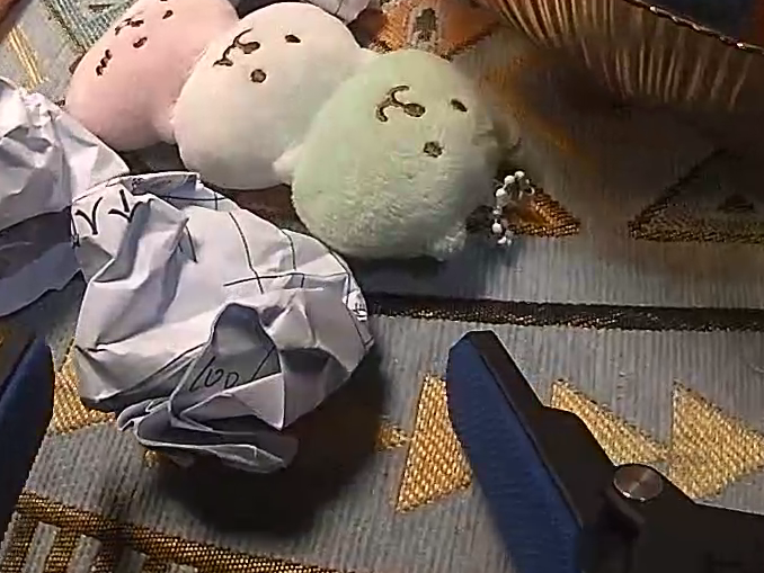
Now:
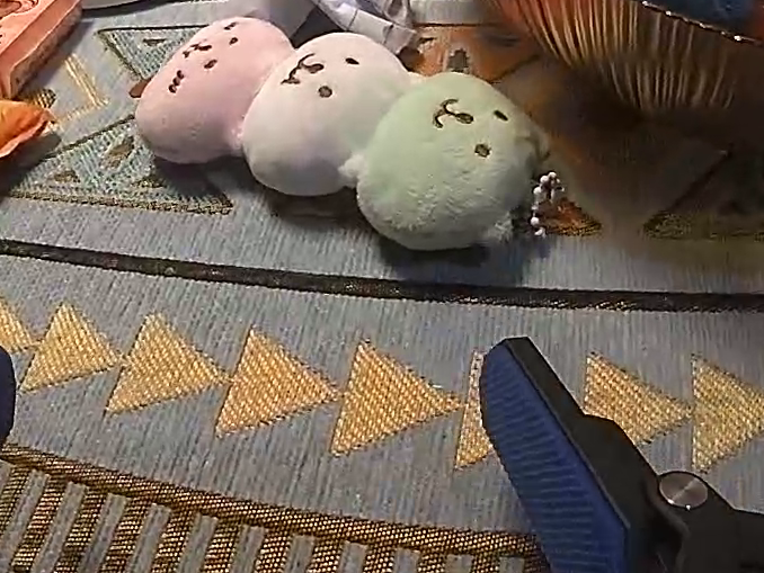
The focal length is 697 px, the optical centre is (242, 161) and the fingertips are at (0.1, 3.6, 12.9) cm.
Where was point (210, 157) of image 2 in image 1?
[143, 145]
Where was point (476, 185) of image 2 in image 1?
[422, 191]
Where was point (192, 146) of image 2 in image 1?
[122, 134]
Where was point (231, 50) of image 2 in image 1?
[164, 24]
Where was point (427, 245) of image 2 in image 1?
[371, 255]
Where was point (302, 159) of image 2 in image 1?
[234, 152]
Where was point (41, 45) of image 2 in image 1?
out of view
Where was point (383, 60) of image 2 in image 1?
[330, 33]
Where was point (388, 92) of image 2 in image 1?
[333, 73]
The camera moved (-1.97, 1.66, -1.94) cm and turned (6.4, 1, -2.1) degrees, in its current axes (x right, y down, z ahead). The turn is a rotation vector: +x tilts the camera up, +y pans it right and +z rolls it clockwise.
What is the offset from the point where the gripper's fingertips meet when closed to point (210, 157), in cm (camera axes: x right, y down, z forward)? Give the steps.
Match in image 1: (143, 145)
Lens distortion: small
Corrected for the turn = (143, 145) rotated by (-6.4, -1, 2.1) degrees = (129, 219)
Disparity in x = 129 - 210 = -81 px
Pixels from centre = 129 - 242 = -113 px
Depth = (focal length · move right - pixels from centre · move ahead) / disparity = (697 · (-1.97) - (-113) · (-1.94)) / (-81) = (-1373.09 - 219.22) / (-81) = -1592.31 / (-81) = 19.7 cm
Right of the camera = (x - centre x) · depth / focal length = (210 - 242) · 19.7 / 697 = -0.9 cm
Down from the camera = (y - centre y) · depth / focal length = (157 - 161) · 19.7 / 697 = -0.1 cm
From the fingertips = (right, down, depth) - fingertips = (-0.9, -0.1, 19.7) - (0.1, 3.6, 12.9) = (-1.0, -3.7, 6.8) cm
Between the fingers? no
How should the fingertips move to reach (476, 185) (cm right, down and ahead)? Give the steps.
Match in image 1: (422, 191)
Lens distortion: small
Corrected for the turn = (422, 191) rotated by (-6.4, -1, 2.1) degrees = (408, 276)
Disparity in y = 276 - 185 = 91 px
Pixels from centre = 276 - 161 = 115 px
Depth = (focal length · move down - pixels from centre · move ahead) / disparity = (697 · 1.66 - 115 · (-1.94)) / 91 = (1157.02 - (-223.1)) / 91 = 1380.12 / 91 = 15.2 cm
Right of the camera ≈ 5.3 cm
Down from the camera ≈ 0.5 cm
From the fingertips = (right, down, depth) - fingertips = (5.3, 0.5, 15.2) - (0.1, 3.6, 12.9) = (5.2, -3.1, 2.3) cm
Between the fingers? no
